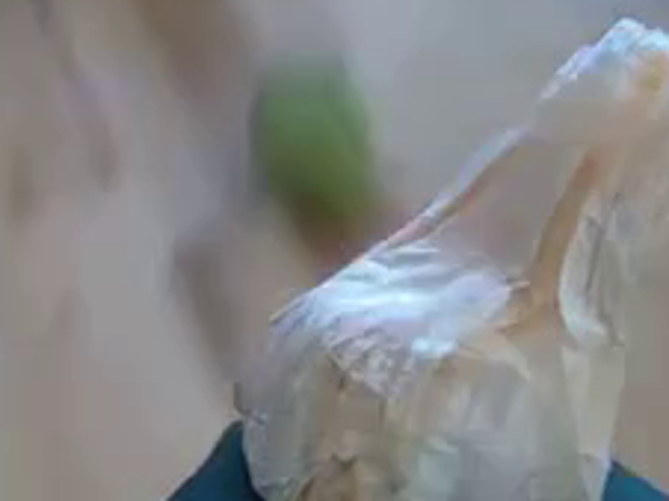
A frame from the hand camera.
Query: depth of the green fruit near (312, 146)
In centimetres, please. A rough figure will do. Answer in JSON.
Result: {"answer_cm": 32}
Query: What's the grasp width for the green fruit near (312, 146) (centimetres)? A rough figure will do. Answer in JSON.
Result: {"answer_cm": 4}
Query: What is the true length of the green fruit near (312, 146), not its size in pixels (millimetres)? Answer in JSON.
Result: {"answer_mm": 56}
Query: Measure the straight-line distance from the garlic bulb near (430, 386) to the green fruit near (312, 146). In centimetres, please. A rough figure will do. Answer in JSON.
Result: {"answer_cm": 25}
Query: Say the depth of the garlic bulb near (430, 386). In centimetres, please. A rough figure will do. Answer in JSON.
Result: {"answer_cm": 8}
